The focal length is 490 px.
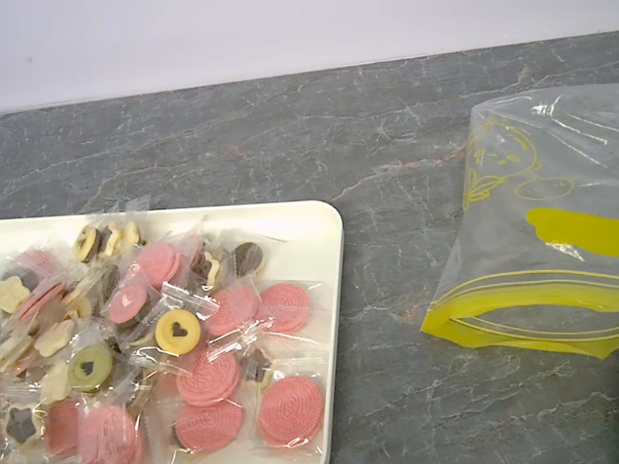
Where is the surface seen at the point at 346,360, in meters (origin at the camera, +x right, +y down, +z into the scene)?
(0.028, 0.088, 0.349)

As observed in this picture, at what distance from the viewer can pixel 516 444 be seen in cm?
29.4

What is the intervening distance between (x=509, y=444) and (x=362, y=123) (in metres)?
0.318

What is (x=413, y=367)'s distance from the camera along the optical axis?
1.105ft

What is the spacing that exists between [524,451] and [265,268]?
22.8 cm

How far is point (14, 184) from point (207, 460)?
0.400 m

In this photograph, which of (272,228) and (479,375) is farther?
(272,228)

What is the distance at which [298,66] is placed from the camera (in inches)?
22.58

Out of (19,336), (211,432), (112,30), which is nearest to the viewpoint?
(211,432)

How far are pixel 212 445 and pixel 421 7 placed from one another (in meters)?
0.439

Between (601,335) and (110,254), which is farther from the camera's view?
(110,254)

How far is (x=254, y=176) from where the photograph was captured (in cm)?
48.9

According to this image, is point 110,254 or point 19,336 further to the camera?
point 110,254

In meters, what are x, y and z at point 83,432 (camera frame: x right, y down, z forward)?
(-0.154, 0.128, 0.317)

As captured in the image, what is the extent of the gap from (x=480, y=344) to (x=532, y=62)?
0.318 metres

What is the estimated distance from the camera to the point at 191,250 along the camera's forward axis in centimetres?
38.2

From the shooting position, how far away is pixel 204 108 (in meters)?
0.571

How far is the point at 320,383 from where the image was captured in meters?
0.328

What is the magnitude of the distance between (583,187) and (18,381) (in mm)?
430

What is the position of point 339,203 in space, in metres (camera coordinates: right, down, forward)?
(0.027, -0.022, 0.446)

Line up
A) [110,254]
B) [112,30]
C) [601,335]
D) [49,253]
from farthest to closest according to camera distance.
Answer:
[112,30] → [49,253] → [110,254] → [601,335]

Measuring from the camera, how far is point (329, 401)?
308 millimetres

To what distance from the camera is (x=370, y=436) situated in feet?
1.023
